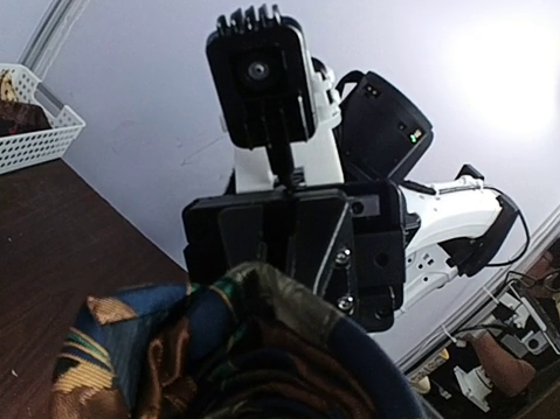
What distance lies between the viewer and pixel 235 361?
0.279ft

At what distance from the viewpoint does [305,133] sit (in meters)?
0.15

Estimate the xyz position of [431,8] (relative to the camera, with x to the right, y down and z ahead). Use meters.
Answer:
(0.272, -0.352, 0.599)

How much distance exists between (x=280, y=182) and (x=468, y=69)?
60.8 centimetres

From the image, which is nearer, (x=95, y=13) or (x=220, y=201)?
(x=220, y=201)

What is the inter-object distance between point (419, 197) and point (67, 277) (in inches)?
17.35

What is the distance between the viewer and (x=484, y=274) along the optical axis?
2.249ft

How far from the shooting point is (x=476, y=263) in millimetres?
460

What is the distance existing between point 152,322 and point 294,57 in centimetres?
10.0

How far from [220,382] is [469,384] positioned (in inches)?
52.99

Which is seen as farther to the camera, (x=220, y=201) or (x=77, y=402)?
(x=220, y=201)

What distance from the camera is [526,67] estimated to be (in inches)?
23.67

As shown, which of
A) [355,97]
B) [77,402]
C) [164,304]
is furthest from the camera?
[355,97]

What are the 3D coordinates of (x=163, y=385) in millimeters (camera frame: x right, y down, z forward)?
(-24, 37, 75)

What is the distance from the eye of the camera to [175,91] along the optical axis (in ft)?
2.22

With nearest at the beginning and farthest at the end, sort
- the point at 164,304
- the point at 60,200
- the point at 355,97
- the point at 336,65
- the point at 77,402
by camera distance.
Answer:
the point at 77,402 → the point at 164,304 → the point at 355,97 → the point at 60,200 → the point at 336,65

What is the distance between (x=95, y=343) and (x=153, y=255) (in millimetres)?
620

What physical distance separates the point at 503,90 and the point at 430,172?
0.21m

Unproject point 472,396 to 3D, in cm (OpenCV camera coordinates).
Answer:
(66.1, 63.6, 113.1)

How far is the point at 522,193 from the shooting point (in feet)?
2.15

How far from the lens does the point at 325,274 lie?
0.415ft

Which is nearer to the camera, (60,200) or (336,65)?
(60,200)

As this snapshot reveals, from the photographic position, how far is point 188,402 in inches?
3.22
